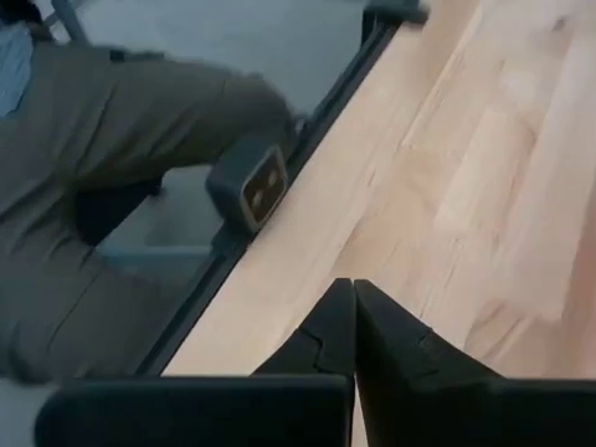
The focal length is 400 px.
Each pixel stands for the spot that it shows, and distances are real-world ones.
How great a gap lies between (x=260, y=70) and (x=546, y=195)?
4.798 feet

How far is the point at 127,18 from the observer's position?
1838 mm

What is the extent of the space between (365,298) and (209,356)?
17.6 cm

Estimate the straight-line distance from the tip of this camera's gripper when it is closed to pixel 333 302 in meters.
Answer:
0.022

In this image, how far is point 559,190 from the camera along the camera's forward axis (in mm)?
279

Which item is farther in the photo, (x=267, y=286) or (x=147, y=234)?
(x=147, y=234)

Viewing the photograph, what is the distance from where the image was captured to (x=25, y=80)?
0.571 m

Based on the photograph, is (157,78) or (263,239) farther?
(157,78)

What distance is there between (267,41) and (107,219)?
1263 mm

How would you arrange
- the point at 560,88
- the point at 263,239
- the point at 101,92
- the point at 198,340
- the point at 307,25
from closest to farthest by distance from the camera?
the point at 198,340, the point at 263,239, the point at 560,88, the point at 101,92, the point at 307,25

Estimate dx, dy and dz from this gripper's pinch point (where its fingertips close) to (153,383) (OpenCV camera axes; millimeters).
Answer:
(-28, -6, -74)

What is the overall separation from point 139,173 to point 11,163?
0.510 feet

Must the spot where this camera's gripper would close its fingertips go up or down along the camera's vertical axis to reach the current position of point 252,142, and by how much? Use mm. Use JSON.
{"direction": "up", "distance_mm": 70}

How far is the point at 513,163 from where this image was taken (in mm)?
295

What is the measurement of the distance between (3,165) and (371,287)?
0.590 m

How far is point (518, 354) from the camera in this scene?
0.740 feet

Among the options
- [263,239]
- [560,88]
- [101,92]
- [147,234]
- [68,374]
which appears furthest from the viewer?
[147,234]

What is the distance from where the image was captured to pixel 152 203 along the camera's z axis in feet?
4.216

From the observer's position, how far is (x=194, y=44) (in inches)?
66.97

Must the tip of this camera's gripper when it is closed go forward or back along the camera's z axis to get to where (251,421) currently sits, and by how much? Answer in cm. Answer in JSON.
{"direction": "back", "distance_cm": 7.4}

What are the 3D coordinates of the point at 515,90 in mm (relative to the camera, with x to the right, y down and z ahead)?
(185, -113, 333)

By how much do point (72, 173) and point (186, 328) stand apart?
42.5 cm

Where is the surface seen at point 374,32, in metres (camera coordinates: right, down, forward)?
(0.074, -0.185, 0.388)

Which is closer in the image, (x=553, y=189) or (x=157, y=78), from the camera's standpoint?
(x=553, y=189)

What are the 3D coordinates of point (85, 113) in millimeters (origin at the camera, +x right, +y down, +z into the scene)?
(-295, -152, 573)

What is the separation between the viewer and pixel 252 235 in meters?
0.273

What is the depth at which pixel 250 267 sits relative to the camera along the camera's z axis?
269mm
